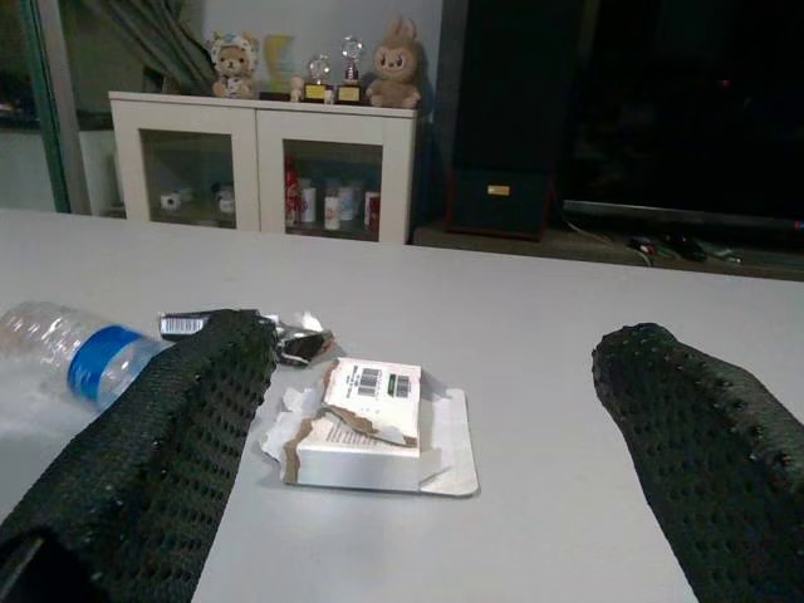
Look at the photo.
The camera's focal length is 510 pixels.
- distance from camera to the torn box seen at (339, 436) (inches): 11
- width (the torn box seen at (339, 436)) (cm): 12
